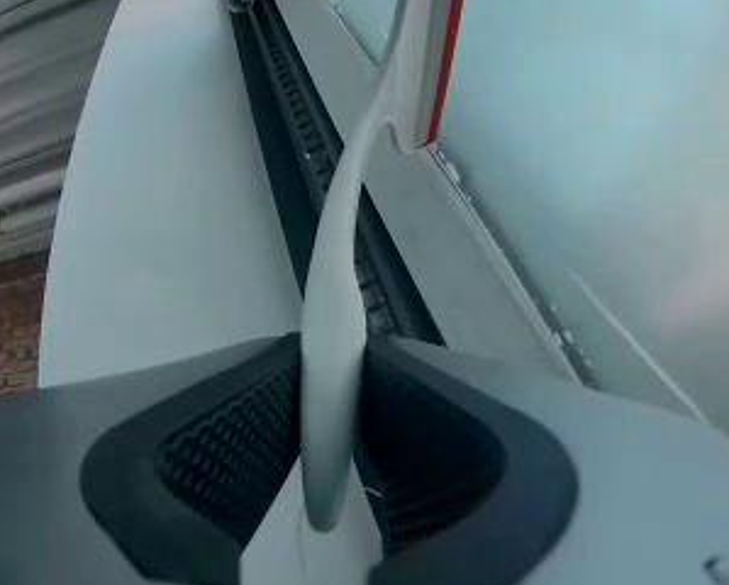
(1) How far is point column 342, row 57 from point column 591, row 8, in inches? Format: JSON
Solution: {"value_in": 9.8}
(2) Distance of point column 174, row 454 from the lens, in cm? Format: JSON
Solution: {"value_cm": 7.0}
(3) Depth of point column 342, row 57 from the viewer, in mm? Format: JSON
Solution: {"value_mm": 274}
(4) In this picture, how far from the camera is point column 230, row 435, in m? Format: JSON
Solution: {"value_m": 0.084}
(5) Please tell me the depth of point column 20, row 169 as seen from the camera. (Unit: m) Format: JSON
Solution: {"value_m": 1.301}
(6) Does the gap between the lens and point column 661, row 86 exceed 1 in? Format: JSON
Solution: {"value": true}
